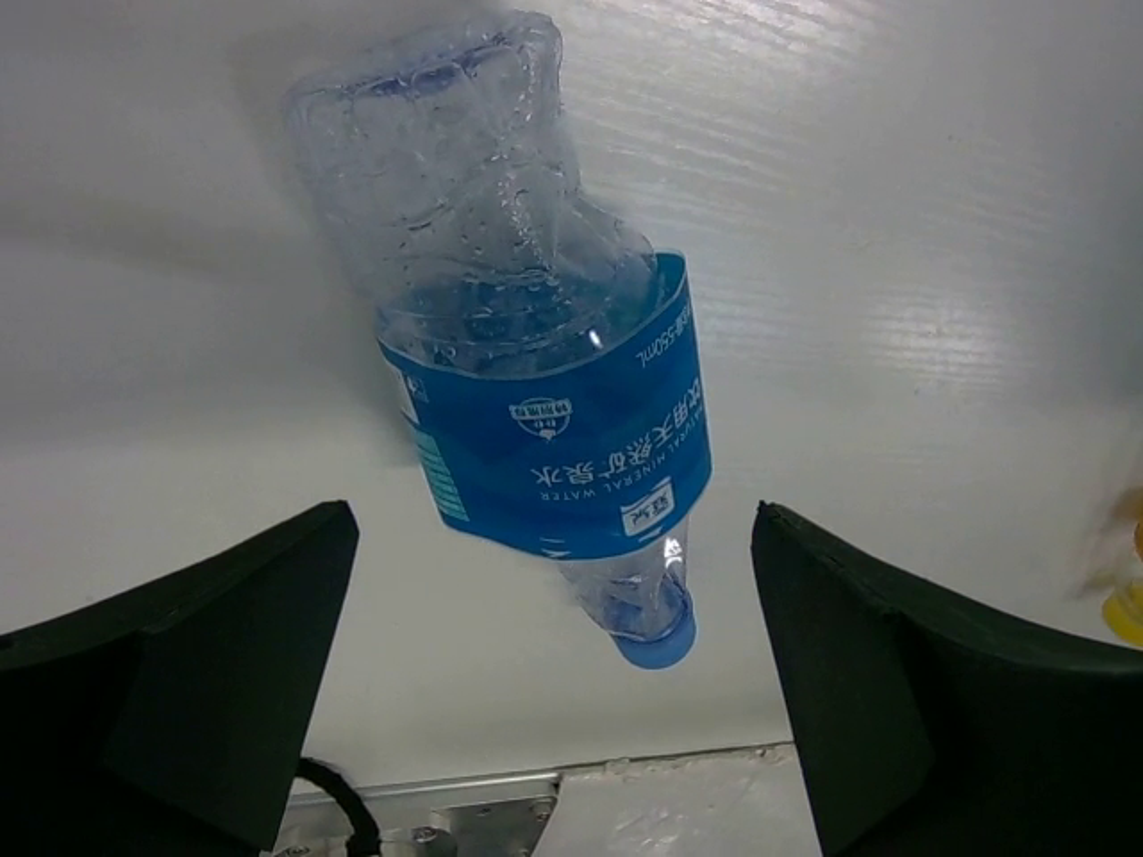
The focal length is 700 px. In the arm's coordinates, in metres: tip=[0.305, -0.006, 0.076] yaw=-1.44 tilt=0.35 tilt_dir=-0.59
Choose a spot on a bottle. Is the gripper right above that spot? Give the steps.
Bottle: pixel (506, 284)
Spot straight below the gripper: (531, 470)
Gap right in the picture ~ -0.004 m
Gap up in the picture ~ 0.047 m
Picture right, in the arm's axes = (cos(yaw), sin(yaw)) = (cos(-1.44), sin(-1.44)) = (0.130, -0.991)
Picture up, in the arm's axes = (-sin(yaw), cos(yaw)) = (0.991, 0.130)
Move = gap right * picture right + gap up * picture up = -0.004 * (0.130, -0.991) + 0.047 * (0.991, 0.130) = (0.046, 0.010) m
Target = tip + move = (0.305, -0.006) + (0.046, 0.010) = (0.351, 0.004) m
Distance to move = sqrt(0.046**2 + 0.010**2) = 0.047 m
Lined up (within 0.02 m)? 0.047 >= 0.02, so no
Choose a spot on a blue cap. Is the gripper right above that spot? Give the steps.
Blue cap: pixel (668, 650)
Spot straight below the gripper: (531, 470)
Gap right in the picture ~ 0.051 m
Gap up in the picture ~ -0.112 m
Picture right, in the arm's axes = (cos(yaw), sin(yaw)) = (cos(-1.44), sin(-1.44)) = (0.130, -0.991)
Picture up, in the arm's axes = (-sin(yaw), cos(yaw)) = (0.991, 0.130)
Move = gap right * picture right + gap up * picture up = 0.051 * (0.130, -0.991) + (-0.112) * (0.991, 0.130) = (-0.104, -0.065) m
Target = tip + move = (0.305, -0.006) + (-0.104, -0.065) = (0.201, -0.071) m
Distance to move = sqrt((-0.104)**2 + (-0.065)**2) = 0.123 m
Lined up (within 0.02 m)? 0.123 >= 0.02, so no
